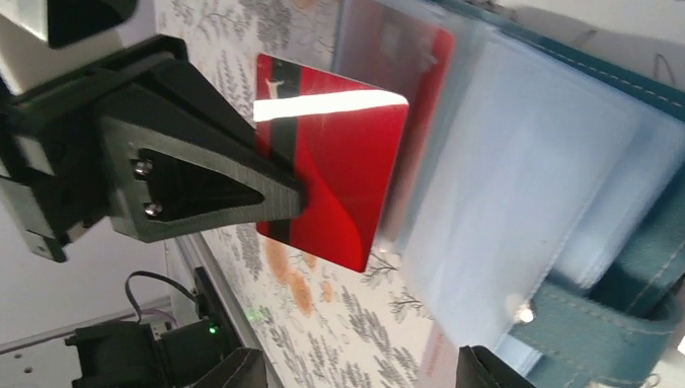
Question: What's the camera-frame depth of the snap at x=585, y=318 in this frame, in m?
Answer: roughly 0.105 meters

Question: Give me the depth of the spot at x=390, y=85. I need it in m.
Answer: roughly 0.162 meters

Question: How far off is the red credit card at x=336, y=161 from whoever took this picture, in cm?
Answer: roughly 15.8 centimeters

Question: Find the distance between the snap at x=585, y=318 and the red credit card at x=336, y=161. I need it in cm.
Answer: roughly 9.3 centimeters

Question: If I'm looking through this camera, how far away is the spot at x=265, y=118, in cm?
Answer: roughly 16.1 centimeters

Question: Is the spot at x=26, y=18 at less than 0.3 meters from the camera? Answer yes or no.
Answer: yes

